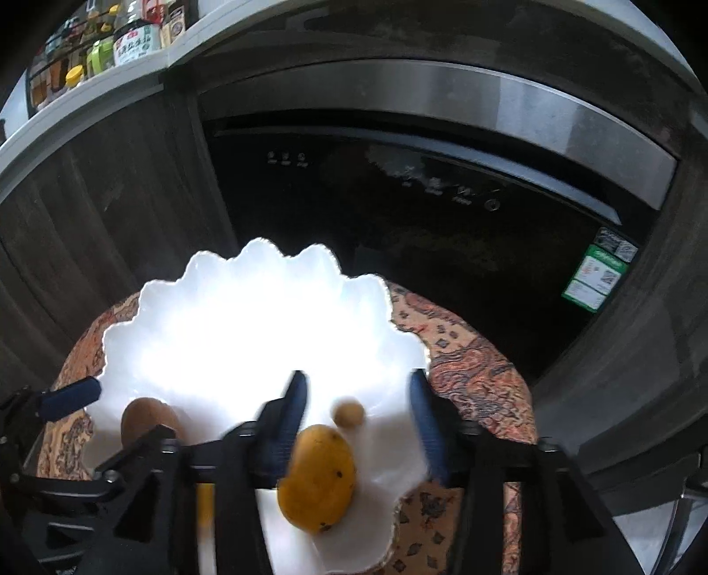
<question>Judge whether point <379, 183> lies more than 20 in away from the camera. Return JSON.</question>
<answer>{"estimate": false}</answer>
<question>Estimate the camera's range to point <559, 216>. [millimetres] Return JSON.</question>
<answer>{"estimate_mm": 172}</answer>
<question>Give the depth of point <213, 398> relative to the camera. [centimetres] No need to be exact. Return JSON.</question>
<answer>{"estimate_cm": 21}</answer>
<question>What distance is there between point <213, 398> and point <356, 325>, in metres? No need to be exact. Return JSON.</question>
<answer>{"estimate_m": 0.14}</answer>
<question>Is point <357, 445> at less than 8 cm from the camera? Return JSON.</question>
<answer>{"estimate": false}</answer>
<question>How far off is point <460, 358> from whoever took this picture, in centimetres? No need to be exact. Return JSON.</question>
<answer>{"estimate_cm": 23}</answer>
